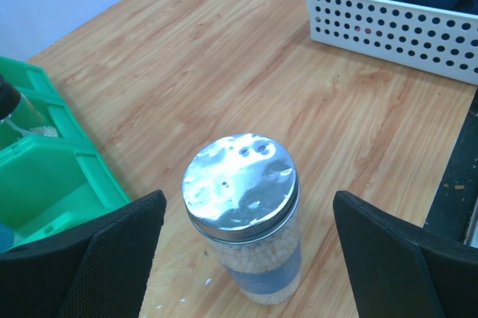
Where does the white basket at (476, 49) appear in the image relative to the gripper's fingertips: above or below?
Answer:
The white basket at (476, 49) appears above the gripper's fingertips in the image.
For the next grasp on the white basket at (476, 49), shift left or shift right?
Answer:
From what I can see, right.
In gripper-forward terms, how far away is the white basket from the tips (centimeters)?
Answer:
Around 21.7 cm forward.
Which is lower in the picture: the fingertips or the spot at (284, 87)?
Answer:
The fingertips are lower in the picture.
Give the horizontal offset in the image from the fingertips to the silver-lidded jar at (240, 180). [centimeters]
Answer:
Around 0.4 cm left.
